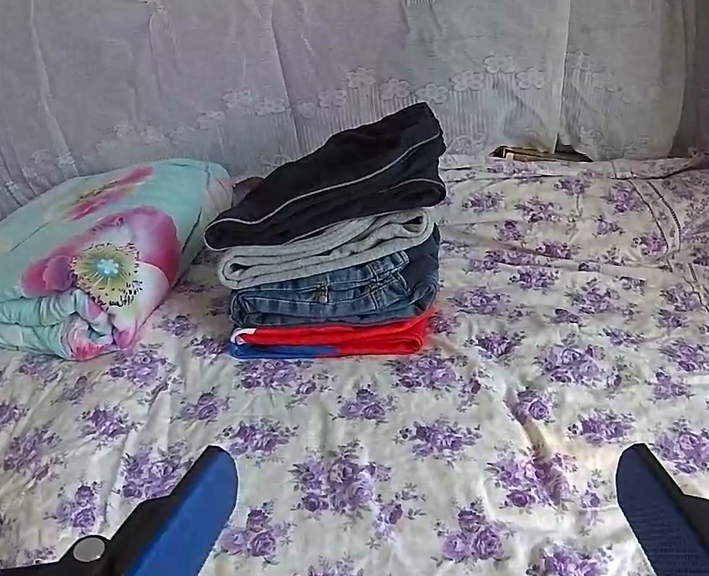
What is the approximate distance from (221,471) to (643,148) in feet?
2.88

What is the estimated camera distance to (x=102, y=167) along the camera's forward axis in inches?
32.38

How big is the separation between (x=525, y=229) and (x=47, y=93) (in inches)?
35.91

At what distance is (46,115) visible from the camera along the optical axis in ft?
2.46

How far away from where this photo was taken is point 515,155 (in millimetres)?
750

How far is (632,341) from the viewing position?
48.2cm

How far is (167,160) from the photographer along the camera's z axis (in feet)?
2.59

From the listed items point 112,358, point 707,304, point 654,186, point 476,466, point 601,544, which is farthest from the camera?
point 654,186

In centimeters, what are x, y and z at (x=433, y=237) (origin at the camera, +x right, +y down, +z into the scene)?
(8.9, -5.7, 52.8)

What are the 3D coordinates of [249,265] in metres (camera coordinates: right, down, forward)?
(-0.111, -0.024, 0.495)

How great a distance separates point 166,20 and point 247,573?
820mm

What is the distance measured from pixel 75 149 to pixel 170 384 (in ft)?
2.03

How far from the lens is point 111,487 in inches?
13.43

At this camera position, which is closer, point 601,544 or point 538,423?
point 601,544

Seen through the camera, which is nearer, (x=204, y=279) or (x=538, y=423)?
(x=538, y=423)

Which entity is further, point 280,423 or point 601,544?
point 280,423

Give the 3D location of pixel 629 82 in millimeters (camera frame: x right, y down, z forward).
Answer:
(457, -367, 665)

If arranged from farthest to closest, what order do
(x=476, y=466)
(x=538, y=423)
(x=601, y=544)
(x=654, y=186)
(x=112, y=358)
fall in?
(x=654, y=186), (x=112, y=358), (x=538, y=423), (x=476, y=466), (x=601, y=544)

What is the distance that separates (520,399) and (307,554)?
9.66 inches

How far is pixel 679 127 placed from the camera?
0.71 meters

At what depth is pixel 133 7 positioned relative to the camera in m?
0.67

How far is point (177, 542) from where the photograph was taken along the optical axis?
82mm

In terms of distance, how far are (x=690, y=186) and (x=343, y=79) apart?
2.033 ft
